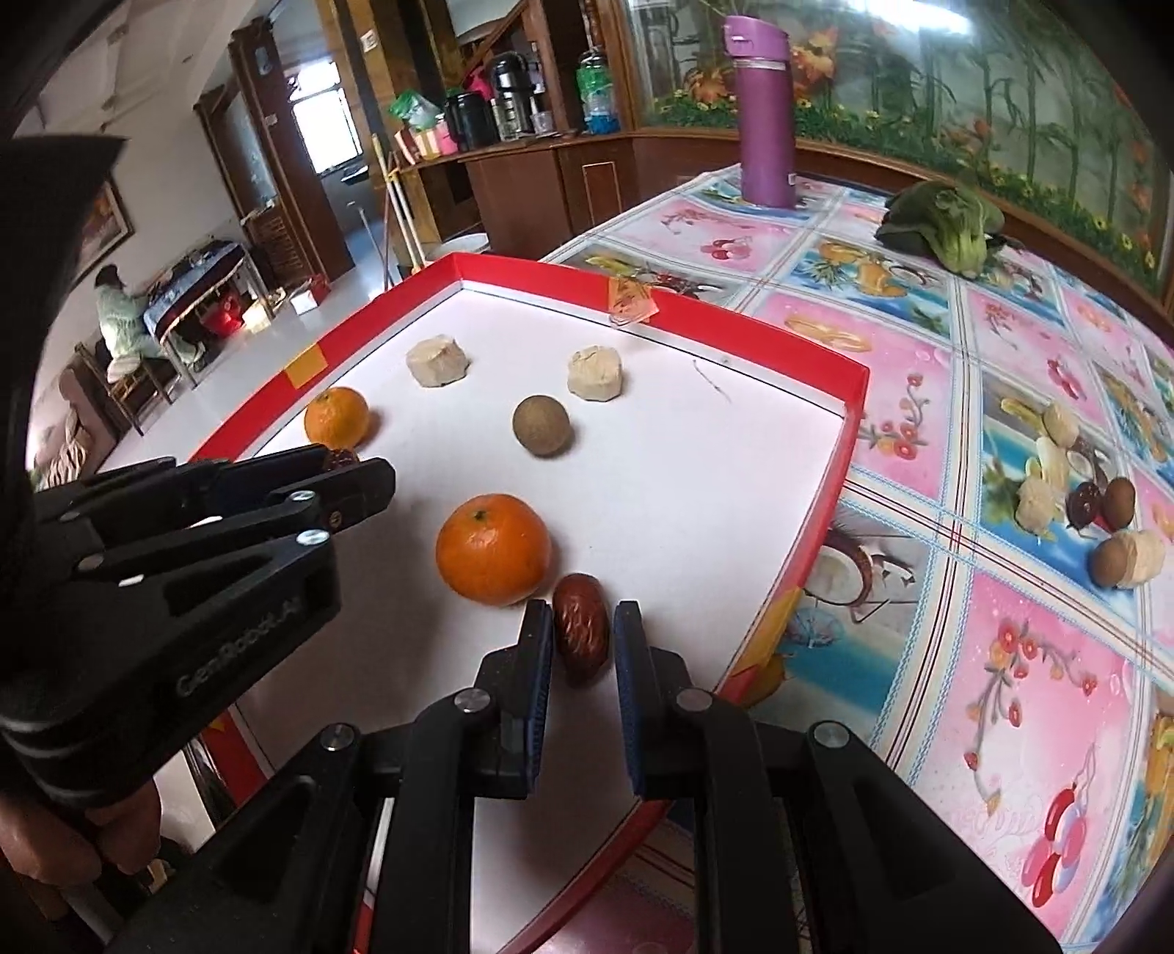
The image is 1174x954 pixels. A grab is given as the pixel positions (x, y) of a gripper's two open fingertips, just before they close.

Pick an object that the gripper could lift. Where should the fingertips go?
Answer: [[426, 611], [580, 528]]

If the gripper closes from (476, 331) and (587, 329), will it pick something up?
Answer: No

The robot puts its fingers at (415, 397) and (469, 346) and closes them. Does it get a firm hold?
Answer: Yes

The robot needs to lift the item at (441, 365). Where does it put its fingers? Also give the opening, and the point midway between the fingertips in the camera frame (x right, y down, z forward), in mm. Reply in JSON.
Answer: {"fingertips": [[386, 378], [495, 360]], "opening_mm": 61, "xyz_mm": [-73, -64, 215]}

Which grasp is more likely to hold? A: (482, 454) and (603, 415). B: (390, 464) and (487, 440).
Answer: A

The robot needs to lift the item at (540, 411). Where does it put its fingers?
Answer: [[492, 452], [599, 426]]

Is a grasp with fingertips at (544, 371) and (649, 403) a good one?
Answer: Yes

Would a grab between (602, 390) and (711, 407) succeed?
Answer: No

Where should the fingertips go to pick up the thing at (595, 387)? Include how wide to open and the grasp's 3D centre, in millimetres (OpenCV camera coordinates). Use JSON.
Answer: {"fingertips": [[542, 388], [647, 377]], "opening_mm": 46, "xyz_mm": [6, -50, 195]}

